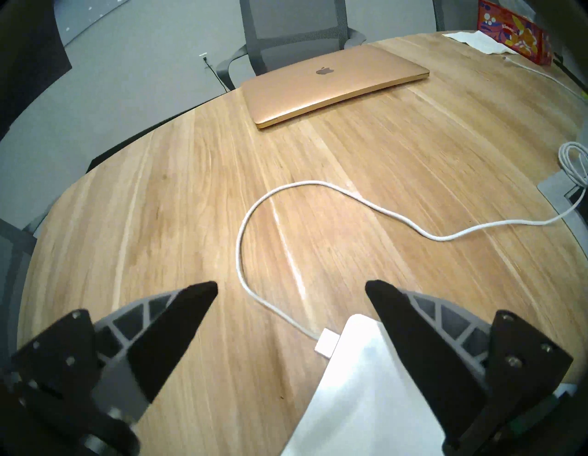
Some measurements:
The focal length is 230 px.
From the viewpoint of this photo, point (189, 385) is sixteen centimetres away.
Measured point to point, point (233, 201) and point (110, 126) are two hundred forty-two centimetres apart.
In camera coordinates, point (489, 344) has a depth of five centimetres.
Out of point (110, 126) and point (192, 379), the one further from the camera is point (110, 126).
